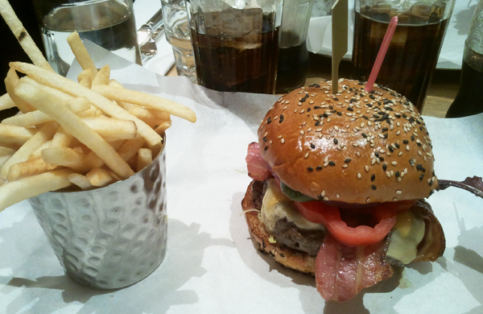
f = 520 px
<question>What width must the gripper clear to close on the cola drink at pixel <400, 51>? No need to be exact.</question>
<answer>0.07 meters.</answer>
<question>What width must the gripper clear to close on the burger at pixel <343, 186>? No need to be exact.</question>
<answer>0.11 meters.</answer>
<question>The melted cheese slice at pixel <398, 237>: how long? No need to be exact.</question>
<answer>0.10 meters.</answer>
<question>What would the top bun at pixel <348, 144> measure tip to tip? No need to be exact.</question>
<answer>0.10 meters.</answer>
